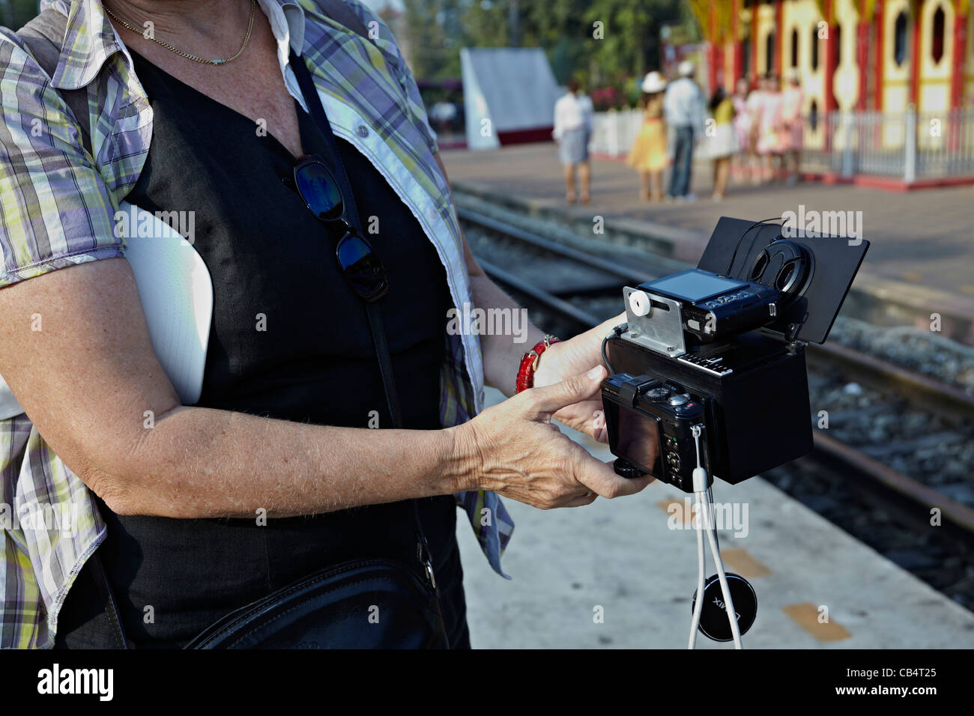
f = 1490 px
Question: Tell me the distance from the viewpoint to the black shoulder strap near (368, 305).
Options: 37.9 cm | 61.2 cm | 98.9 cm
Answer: 98.9 cm

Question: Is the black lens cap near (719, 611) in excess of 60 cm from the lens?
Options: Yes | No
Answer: Yes

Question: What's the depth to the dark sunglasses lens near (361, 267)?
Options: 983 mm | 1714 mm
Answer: 983 mm

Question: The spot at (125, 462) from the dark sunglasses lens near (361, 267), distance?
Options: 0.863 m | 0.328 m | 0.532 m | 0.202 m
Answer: 0.202 m

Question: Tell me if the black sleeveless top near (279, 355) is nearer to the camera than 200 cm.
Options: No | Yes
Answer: Yes

